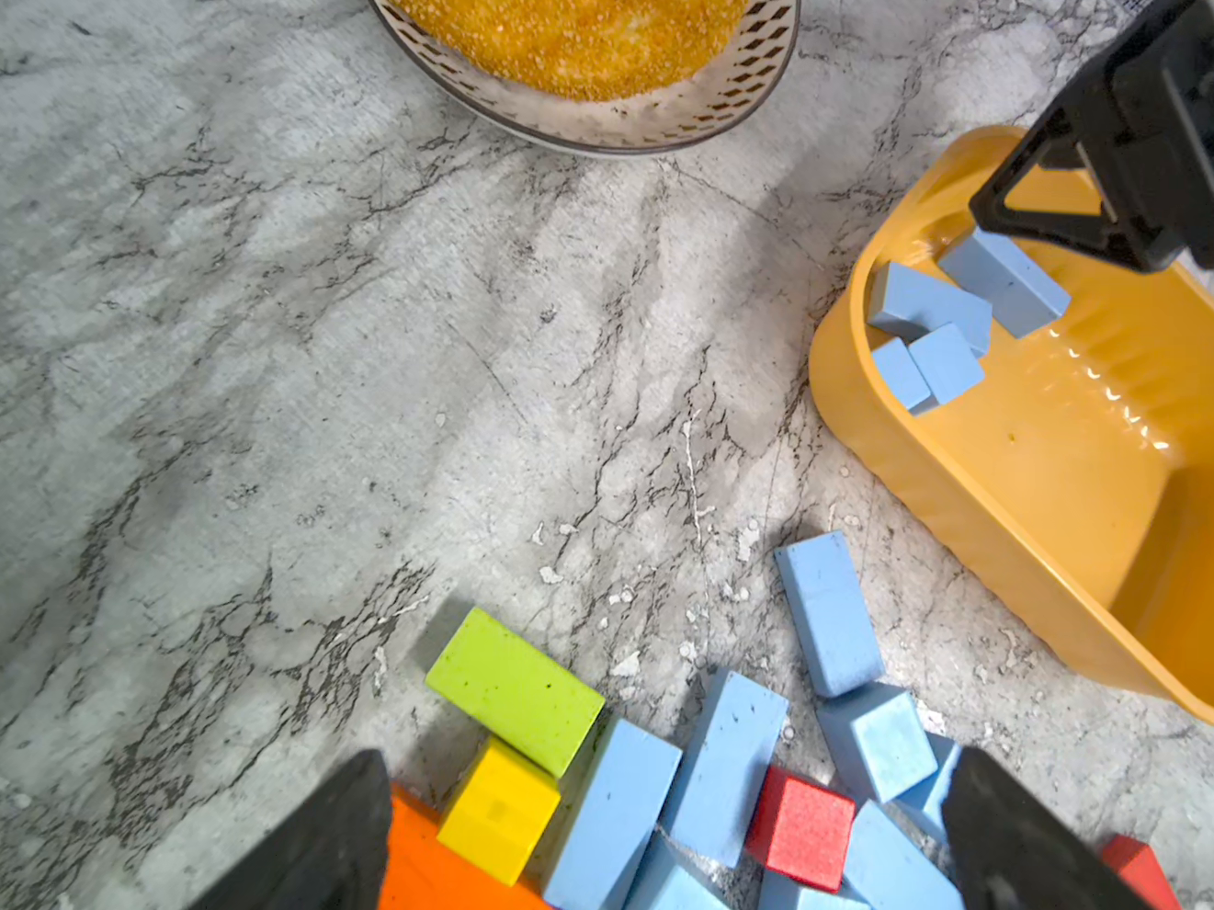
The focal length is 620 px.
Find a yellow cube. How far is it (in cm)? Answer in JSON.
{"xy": [507, 798], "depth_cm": 19.9}
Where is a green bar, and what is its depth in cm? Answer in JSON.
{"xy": [489, 676], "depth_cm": 21.8}
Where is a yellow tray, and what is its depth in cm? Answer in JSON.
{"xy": [1132, 480], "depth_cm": 32.3}
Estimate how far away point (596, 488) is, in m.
0.256
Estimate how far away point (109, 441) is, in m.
0.218
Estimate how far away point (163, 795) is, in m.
0.200
